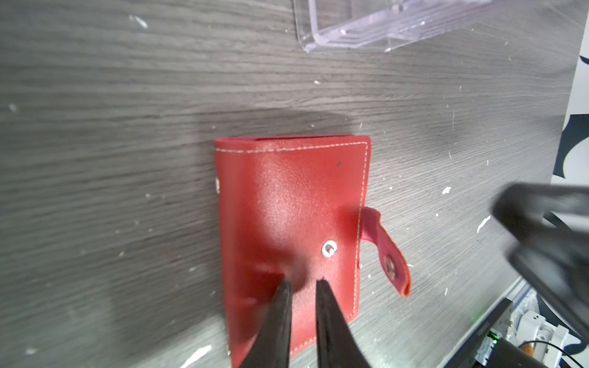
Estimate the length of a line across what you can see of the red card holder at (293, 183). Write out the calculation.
True size ≈ 7.6 cm
Opposite edges: (221, 253), (390, 238)
Apparent size = √((390 - 221)² + (253 - 238)²) = 170 px
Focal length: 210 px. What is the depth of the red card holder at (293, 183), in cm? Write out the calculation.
Depth = focal length · true size / apparent size = 210 · 7.6 / 170 = 9.4 cm
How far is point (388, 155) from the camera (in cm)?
13.6
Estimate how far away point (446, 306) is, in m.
0.229
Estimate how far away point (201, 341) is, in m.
0.095
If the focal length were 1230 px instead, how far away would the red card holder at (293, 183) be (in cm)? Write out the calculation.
Depth = focal length · true size / apparent size = 1230 · 7.6 / 170 = 55.0 cm
